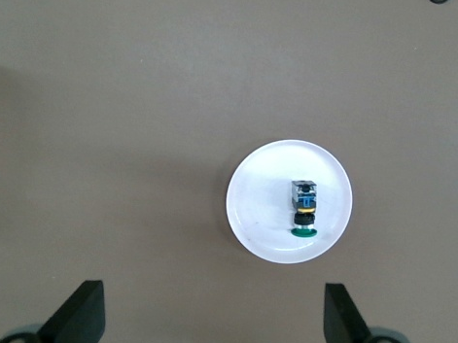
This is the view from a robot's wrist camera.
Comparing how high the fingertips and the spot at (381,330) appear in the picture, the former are higher.
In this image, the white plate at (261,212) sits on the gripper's right.
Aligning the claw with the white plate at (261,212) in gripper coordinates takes 4.2 cm right and 7.0 cm down.
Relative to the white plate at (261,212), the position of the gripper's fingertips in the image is lower.
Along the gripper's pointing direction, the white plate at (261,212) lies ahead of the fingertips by 38.8 cm.
